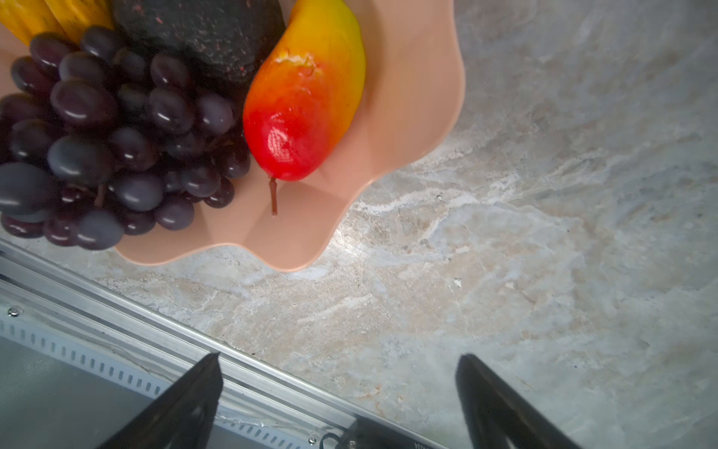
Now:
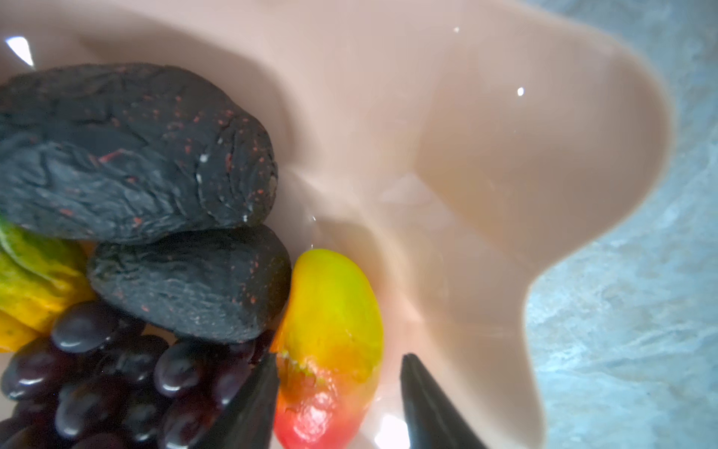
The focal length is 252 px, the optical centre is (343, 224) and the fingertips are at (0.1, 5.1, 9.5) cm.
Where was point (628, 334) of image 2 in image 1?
[553, 164]
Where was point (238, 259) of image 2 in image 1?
out of view
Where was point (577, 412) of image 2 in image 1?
[511, 254]
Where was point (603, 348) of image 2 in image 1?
[532, 177]
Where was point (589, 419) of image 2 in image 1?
[521, 260]
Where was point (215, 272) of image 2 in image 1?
out of view
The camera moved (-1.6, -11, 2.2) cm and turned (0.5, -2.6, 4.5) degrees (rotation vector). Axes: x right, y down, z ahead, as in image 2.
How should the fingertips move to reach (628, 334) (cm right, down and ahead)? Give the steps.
In image 1: (553, 164)
Lens distortion: small
Without the rotation = (553, 164) rotated by (-0.5, 2.6, -4.5) degrees = (567, 147)
Disparity in y = 147 - 334 = -187 px
Pixels from centre = 147 - 224 = -77 px
Depth = (focal length * move down - pixels from centre * move ahead) / disparity = (252 * (-11) - (-77) * 2.2) / (-187) = (-2772 - (-169.4)) / (-187) = -2602.6 / (-187) = 13.9 cm
Right of the camera ~ 15.8 cm
Down from the camera ~ 5.7 cm
From the fingertips = (right, down, depth) - fingertips = (15.8, 5.7, 13.9) - (0.1, 5.1, 9.5) = (15.7, 0.6, 4.4) cm
Between the fingers? no
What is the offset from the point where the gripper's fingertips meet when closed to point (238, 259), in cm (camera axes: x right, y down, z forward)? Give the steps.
In image 1: out of view, so can't triangulate
Estimated depth ~ 8.9 cm
Right of the camera = (x - centre x) * depth / focal length = (238 - 343) * 8.9 / 252 = -3.7 cm
Down from the camera = (y - centre y) * depth / focal length = (259 - 224) * 8.9 / 252 = 1.2 cm
From the fingertips = (right, down, depth) - fingertips = (-3.7, 1.2, 8.9) - (0.1, 5.1, 9.5) = (-3.8, -3.9, -0.6) cm
Between the fingers? no
